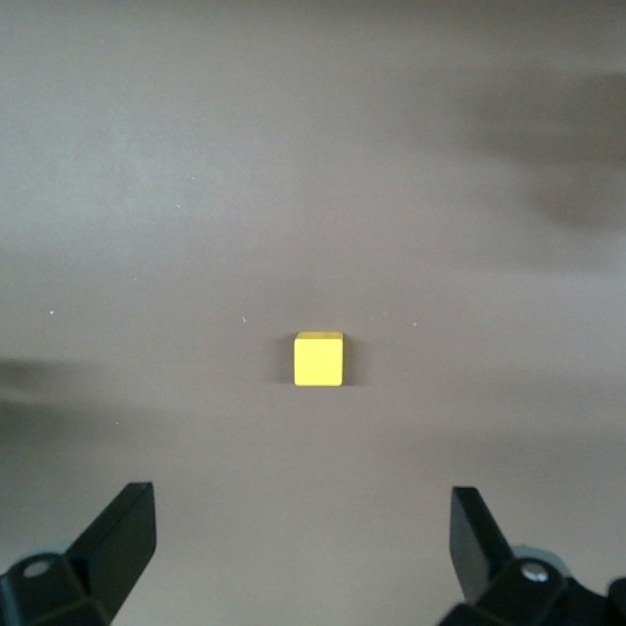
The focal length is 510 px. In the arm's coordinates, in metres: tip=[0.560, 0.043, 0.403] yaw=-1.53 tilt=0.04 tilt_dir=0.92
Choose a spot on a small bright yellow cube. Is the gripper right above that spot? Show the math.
Small bright yellow cube: at (318, 351)
Where the gripper would land: (338, 341)
Gap right in the picture ≈ -0.019 m
Gap up in the picture ≈ -0.010 m
Picture right, in the arm's axes = (cos(yaw), sin(yaw)) = (cos(-1.53), sin(-1.53)) = (0.041, -0.999)
Picture up, in the arm's axes = (-sin(yaw), cos(yaw)) = (0.999, 0.041)
Move = gap right · picture right + gap up · picture up = -0.019 · (0.041, -0.999) + (-0.010) · (0.999, 0.041) = (-0.011, 0.019) m
Target = tip + move = (0.560, 0.043) + (-0.011, 0.019) = (0.549, 0.062) m
Distance to move = √((-0.011)² + 0.019²) = 0.022 m
Lined up (within 0.02 m)? 0.022 ≥ 0.02, so no
